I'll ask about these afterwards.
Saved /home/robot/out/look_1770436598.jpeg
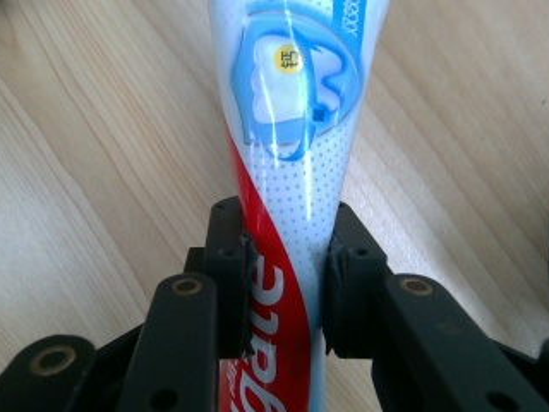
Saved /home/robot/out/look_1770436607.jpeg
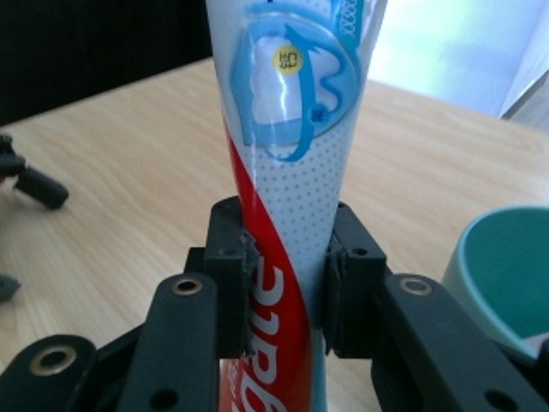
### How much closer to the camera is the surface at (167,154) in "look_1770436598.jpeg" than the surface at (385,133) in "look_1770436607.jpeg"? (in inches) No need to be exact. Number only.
10

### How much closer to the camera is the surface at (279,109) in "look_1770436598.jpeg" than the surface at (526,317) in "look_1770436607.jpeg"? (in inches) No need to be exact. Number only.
5

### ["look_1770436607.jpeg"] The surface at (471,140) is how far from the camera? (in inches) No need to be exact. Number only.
16

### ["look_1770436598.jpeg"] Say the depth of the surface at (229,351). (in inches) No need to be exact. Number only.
3

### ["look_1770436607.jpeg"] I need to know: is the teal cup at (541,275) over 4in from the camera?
yes

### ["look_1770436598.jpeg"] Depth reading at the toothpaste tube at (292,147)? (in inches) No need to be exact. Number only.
3

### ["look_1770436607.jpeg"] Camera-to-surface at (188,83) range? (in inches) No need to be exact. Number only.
20

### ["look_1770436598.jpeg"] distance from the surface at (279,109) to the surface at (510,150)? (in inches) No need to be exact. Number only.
5

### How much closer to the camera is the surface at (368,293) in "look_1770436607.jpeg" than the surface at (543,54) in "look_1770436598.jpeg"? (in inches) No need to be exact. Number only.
3

